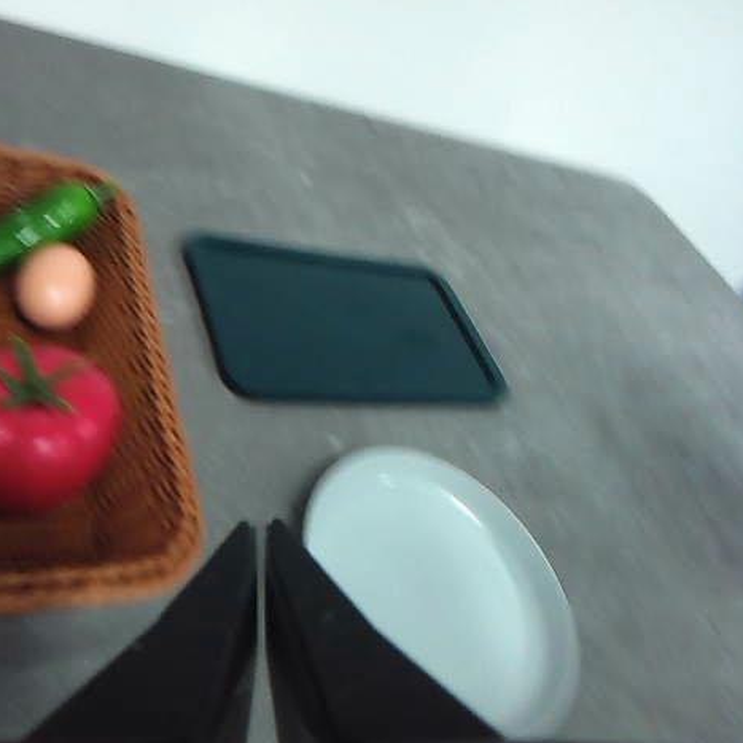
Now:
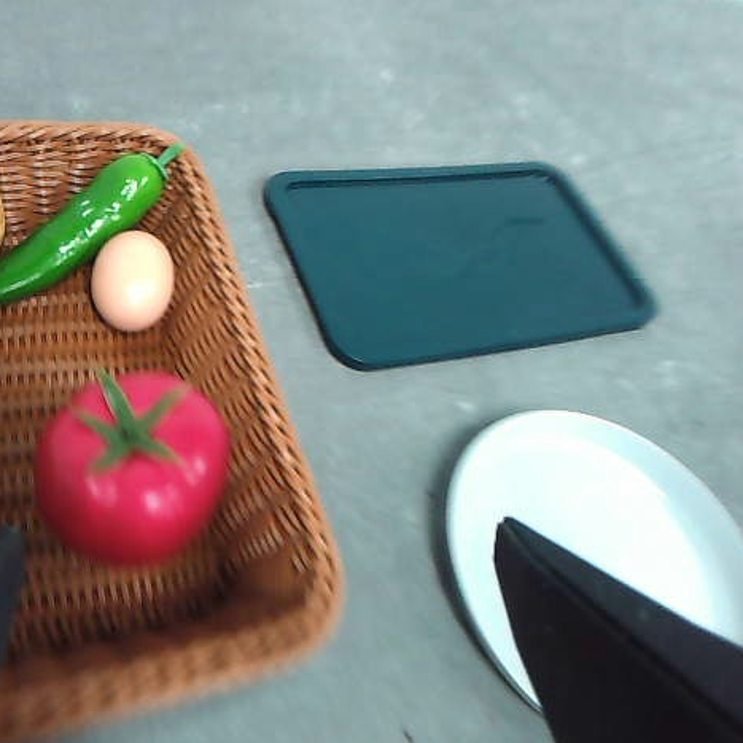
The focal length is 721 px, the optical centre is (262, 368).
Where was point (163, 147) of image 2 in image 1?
[100, 183]
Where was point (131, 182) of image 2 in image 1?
[68, 205]
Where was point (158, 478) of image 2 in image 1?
[52, 426]
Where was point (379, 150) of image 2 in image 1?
[289, 233]
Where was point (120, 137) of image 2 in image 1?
[64, 170]
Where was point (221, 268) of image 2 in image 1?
[137, 284]
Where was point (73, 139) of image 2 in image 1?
[22, 165]
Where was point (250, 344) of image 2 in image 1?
[153, 347]
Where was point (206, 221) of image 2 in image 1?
[130, 247]
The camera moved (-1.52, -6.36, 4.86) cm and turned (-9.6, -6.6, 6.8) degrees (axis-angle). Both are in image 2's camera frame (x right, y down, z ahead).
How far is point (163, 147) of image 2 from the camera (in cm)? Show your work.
Same point in image 1: (100, 183)
Lens distortion: small
With the camera's turn undone = (100, 183) rotated by (9.6, 6.6, -6.8) degrees = (150, 70)
Shift in y = 70 - 147 = -77 px
Pixels from centre = 70 - 368 = -298 px
Depth = (focal length * move down - pixels from centre * move ahead) / shift = (721 * (-6.36) - (-298) * 4.86) / (-77) = (-4585.56 - (-1448.28)) / (-77) = -3137.28 / (-77) = 40.7 cm
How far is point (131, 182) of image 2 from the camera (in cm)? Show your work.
Same point in image 1: (68, 205)
Lens distortion: small
With the camera's turn undone = (68, 205) rotated by (9.6, 6.6, -6.8) degrees = (122, 99)
Shift in y = 99 - 182 = -83 px
Pixels from centre = 99 - 368 = -269 px
Depth = (focal length * move down - pixels from centre * move ahead) / shift = (721 * (-6.36) - (-269) * 4.86) / (-83) = (-4585.56 - (-1307.34)) / (-83) = -3278.22 / (-83) = 39.5 cm
